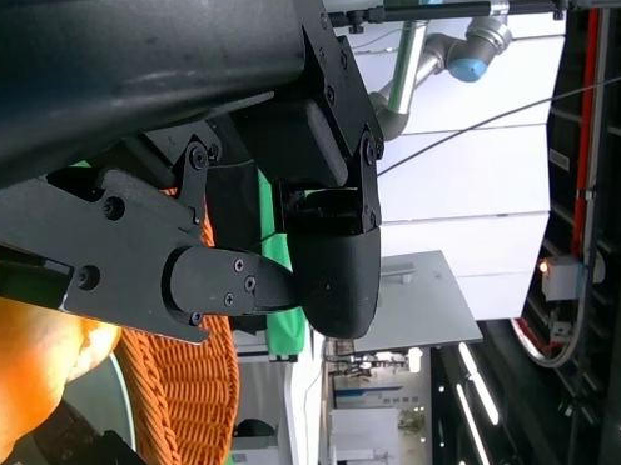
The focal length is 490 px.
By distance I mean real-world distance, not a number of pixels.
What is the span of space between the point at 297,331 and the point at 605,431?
474.7cm

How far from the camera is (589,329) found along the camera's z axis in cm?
490.7

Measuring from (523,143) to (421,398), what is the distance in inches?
158.20

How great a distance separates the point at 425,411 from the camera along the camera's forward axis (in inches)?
210.05

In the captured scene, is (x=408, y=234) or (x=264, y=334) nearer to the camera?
(x=264, y=334)

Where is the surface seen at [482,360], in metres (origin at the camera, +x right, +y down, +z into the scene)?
(2.044, 1.521, 5.849)

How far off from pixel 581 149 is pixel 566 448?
312.6 cm

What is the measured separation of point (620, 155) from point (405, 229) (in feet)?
9.563

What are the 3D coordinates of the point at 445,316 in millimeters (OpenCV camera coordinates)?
(401, 251, 1466)

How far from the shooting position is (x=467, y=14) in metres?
0.792

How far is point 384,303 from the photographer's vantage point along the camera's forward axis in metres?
1.569

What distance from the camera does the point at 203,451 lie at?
45.6 centimetres

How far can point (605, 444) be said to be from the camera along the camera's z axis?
4568mm

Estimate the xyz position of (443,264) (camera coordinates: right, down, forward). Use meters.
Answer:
(0.474, 0.113, 1.746)

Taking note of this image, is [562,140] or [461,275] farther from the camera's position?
[562,140]

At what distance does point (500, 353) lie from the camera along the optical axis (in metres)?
5.654

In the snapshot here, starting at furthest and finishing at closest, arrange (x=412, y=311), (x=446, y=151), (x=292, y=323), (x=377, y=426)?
(x=377, y=426) → (x=446, y=151) → (x=412, y=311) → (x=292, y=323)

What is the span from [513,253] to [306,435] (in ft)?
4.979

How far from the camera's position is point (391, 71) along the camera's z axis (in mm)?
1964

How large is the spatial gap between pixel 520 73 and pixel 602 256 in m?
3.384

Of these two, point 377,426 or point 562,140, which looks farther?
point 377,426

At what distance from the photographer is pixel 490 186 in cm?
220.6

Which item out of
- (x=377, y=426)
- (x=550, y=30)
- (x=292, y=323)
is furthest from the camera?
(x=377, y=426)
